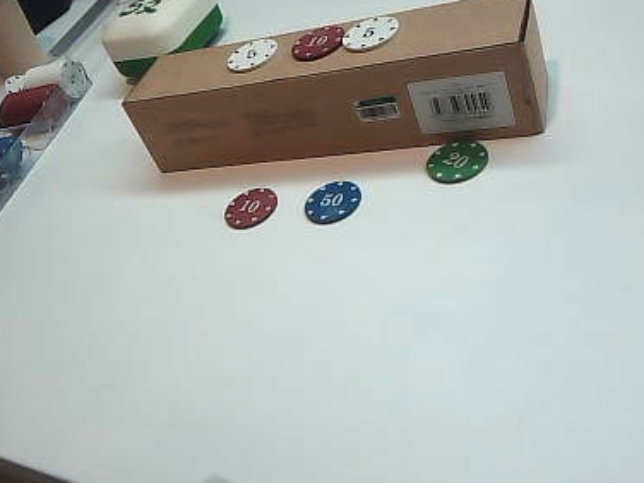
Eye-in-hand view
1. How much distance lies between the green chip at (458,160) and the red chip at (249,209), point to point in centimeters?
14.3 centimeters
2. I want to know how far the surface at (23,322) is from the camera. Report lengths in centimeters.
52.4 centimeters
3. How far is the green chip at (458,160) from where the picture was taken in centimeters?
48.7 centimeters
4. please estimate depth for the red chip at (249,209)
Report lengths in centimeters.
52.7 centimeters
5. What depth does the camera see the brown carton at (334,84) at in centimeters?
49.8 centimeters
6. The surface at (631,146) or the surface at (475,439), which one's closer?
the surface at (475,439)
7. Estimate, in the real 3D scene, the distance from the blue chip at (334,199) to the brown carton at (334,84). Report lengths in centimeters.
7.4 centimeters
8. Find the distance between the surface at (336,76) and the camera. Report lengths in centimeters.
49.3 centimeters
